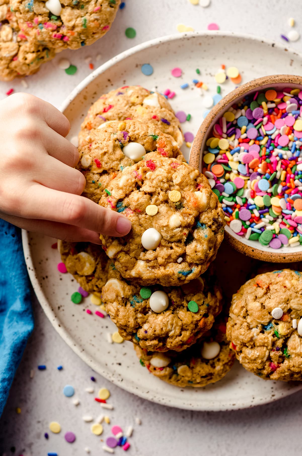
Input: how wide the cookie near (163, 222) is?
Options: 6.8 cm | 3.8 cm | 12.2 cm
Output: 6.8 cm
Input: longest dimension the stack of cookies near (155, 239)
Options: 9.4 cm | 17.5 cm
Output: 17.5 cm
Input: The stack of cookies near (155, 239) width?
Options: 4.3 cm | 9.4 cm | 2.0 cm | 20.7 cm
Output: 9.4 cm
Input: Looking at this photo, what's the depth of the cookie near (163, 222)?
Options: 30.7 cm | 44.0 cm
Output: 30.7 cm
Input: distance camera the stack of cookies near (155, 239)
Options: 127.8 cm | 30.6 cm | 62.6 cm
Output: 30.6 cm
